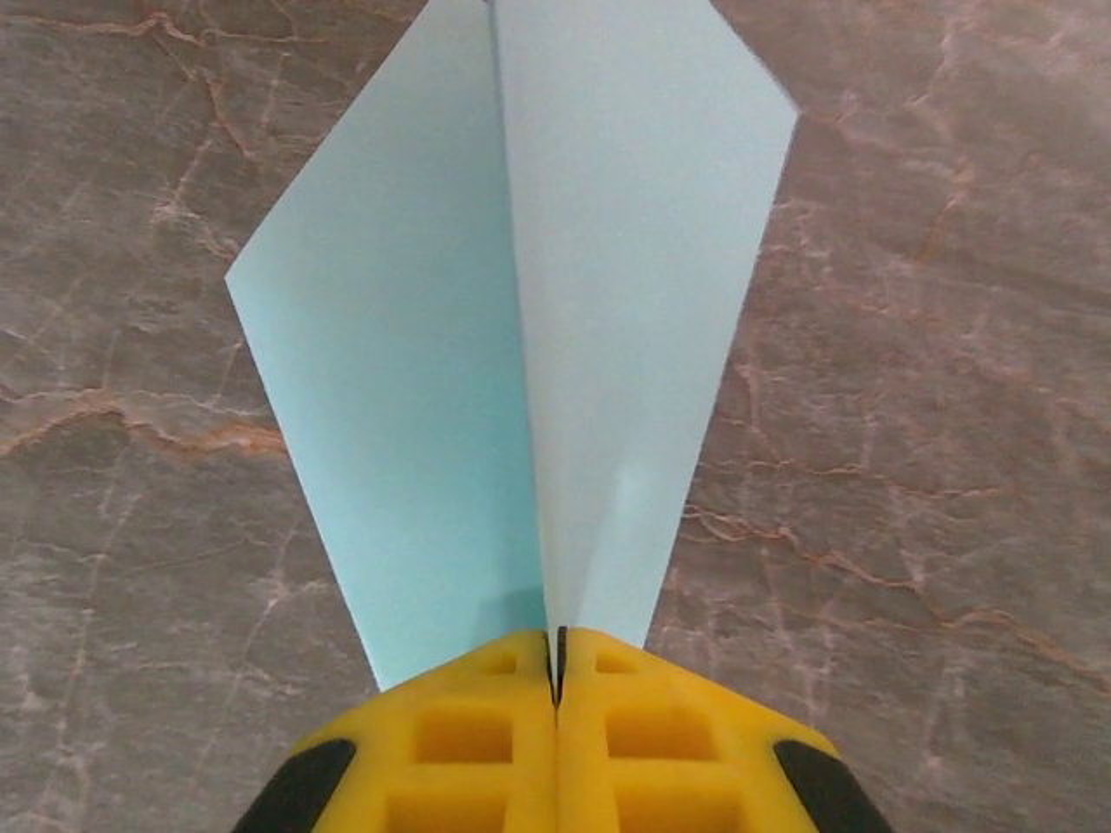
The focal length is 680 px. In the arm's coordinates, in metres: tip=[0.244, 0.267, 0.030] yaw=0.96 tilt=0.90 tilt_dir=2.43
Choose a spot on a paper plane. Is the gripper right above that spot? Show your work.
Paper plane: pixel (434, 347)
Where the gripper would land: (551, 674)
Error right in the image ≈ -0.023 m
Error up in the image ≈ 0.057 m
Image right, in the arm's axes = (cos(yaw), sin(yaw)) = (cos(0.96), sin(0.96)) = (0.574, 0.819)
Image up, in the arm's axes = (-sin(yaw), cos(yaw)) = (-0.819, 0.574)
Move = error right * image right + error up * image up = -0.023 * (0.574, 0.819) + 0.057 * (-0.819, 0.574) = (-0.060, 0.014) m
Goal = tip + move = (0.244, 0.267) + (-0.060, 0.014) = (0.184, 0.281) m
Distance to move = sqrt((-0.060)^2 + 0.014^2) = 0.062 m
Lined up (within 0.02 m)? 0.062 >= 0.02, so no
